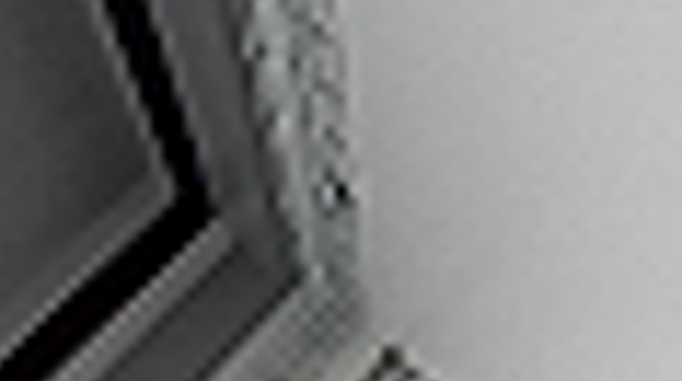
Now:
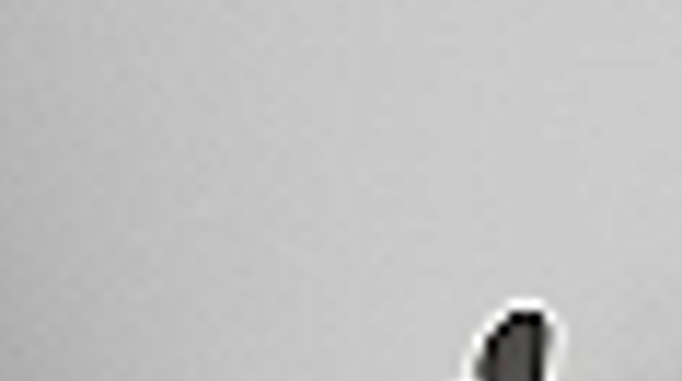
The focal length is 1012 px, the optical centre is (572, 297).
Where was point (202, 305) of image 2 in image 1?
out of view
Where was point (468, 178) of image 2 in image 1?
out of view
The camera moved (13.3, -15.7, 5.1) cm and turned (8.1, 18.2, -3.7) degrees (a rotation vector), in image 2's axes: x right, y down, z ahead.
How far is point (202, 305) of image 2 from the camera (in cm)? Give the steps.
Same point in image 1: out of view, so can't triangulate
Estimated depth ≈ 62.7 cm
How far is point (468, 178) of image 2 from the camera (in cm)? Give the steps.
Same point in image 1: out of view, so can't triangulate
Estimated depth ≈ 45.6 cm
